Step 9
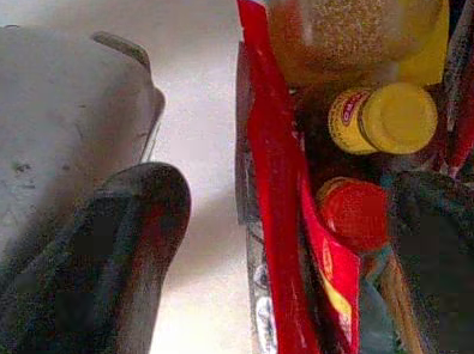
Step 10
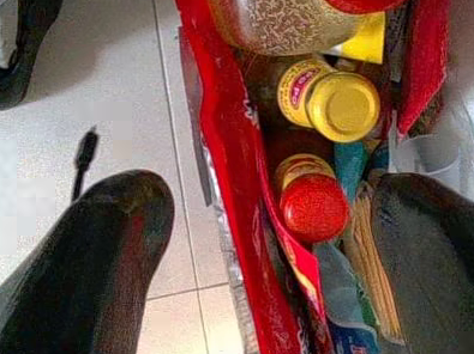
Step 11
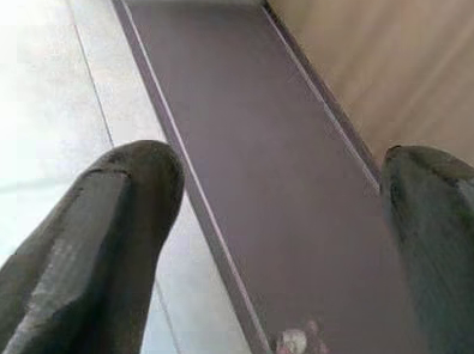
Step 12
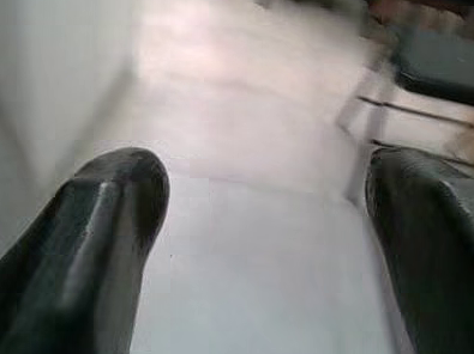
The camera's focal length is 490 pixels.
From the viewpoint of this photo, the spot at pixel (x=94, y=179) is 3 inches away.
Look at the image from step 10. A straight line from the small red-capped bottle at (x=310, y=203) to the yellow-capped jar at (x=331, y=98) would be 2 inches long.
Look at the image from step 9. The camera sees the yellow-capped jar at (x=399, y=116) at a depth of 6 inches.
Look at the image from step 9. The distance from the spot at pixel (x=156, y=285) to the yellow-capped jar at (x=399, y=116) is 4 inches.
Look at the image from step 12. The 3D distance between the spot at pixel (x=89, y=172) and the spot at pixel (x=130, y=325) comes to 1 inch.
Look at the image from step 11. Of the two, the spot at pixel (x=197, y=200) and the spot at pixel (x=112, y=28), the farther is the spot at pixel (x=112, y=28).
